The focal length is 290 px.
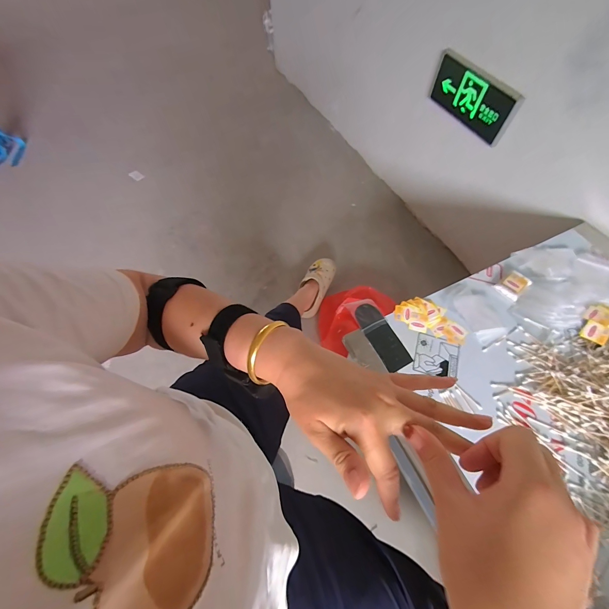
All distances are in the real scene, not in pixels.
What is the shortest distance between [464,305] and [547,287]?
21.4 centimetres

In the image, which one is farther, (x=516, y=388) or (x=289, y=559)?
(x=516, y=388)

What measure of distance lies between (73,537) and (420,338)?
639mm

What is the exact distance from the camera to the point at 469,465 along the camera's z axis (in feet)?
0.70

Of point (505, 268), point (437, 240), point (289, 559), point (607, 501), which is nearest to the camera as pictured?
point (289, 559)

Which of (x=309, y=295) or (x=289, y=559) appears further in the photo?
(x=309, y=295)

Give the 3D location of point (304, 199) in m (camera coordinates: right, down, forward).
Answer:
(0.001, -0.572, 1.598)

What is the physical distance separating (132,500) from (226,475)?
0.347 feet

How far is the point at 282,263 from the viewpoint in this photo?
1.38 metres

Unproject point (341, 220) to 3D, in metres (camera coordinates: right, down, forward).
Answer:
(0.195, -0.439, 1.527)

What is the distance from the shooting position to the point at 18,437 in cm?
15.7

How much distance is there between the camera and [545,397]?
590mm

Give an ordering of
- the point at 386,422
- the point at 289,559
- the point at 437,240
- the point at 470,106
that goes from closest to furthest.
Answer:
the point at 386,422 → the point at 289,559 → the point at 470,106 → the point at 437,240

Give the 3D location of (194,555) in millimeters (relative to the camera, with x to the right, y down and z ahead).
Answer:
(-70, 160, 187)

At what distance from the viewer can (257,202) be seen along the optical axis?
1.60 m

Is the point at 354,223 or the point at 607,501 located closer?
the point at 607,501

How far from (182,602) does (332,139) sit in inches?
81.43

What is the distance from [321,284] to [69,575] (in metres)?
1.08

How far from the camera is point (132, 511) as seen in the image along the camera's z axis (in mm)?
177

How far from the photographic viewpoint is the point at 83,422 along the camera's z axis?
17.9cm

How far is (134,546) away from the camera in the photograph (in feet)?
0.54

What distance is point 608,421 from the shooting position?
0.55 meters

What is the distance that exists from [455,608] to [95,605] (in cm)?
17.7
